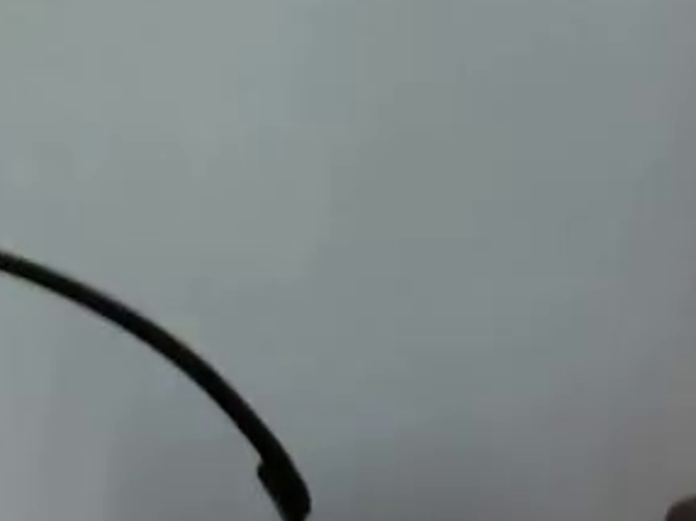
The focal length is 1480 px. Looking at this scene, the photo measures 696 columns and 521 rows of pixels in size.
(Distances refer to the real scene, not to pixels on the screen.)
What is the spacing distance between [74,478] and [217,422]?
1.8 cm

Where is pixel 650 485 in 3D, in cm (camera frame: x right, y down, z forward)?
(3.1, 2.3, 16.1)

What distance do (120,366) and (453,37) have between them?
5.5cm

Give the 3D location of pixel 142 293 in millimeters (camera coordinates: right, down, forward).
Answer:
(-24, 4, 174)

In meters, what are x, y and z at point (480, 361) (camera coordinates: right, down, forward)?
(0.014, 0.011, 0.166)

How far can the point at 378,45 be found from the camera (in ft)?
0.577

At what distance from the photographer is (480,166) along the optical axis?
0.561 feet

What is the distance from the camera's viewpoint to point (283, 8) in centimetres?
17.9

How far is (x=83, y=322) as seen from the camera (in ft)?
0.571

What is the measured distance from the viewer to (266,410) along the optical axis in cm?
16.9

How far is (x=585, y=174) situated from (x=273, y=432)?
0.045 metres

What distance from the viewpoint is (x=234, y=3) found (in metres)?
0.180

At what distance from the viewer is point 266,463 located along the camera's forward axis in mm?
167

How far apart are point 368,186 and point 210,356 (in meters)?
0.027

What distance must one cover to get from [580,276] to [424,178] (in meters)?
0.020

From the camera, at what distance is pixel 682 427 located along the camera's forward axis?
16.2cm

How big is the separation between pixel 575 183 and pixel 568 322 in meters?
0.016

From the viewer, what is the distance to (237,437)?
168 mm
